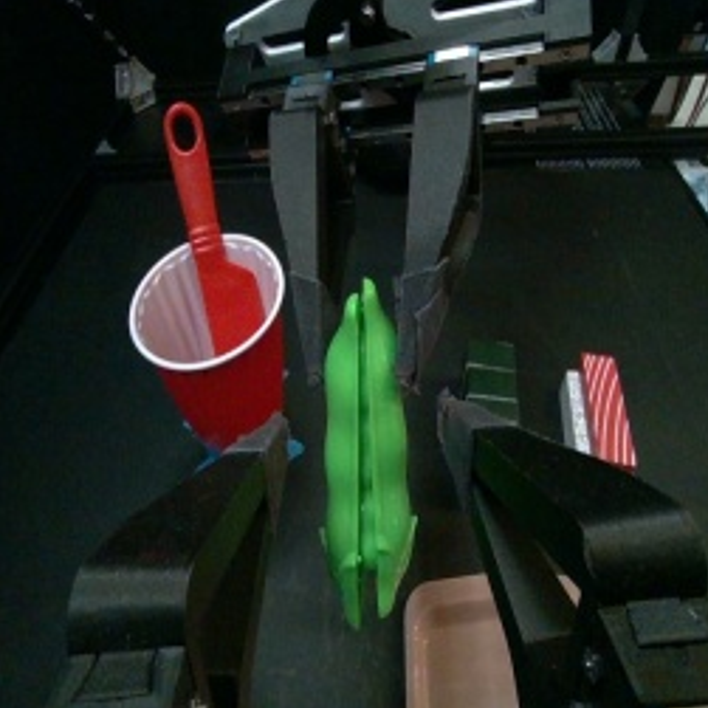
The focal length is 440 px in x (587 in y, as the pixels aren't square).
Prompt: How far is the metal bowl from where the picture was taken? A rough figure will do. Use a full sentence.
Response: I'd need a view that shows the metal bowl, and this one doesn't.

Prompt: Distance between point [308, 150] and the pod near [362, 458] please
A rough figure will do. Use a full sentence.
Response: In the real scene, point [308, 150] and the pod near [362, 458] are separated by 8 centimeters, point to point.

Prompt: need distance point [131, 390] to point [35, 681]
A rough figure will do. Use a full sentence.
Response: In the real scene, point [131, 390] and point [35, 681] are separated by 18 centimeters, point to point.

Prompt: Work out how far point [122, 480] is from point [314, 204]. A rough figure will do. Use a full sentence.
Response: The direct distance between point [122, 480] and point [314, 204] works out to 30 centimeters.

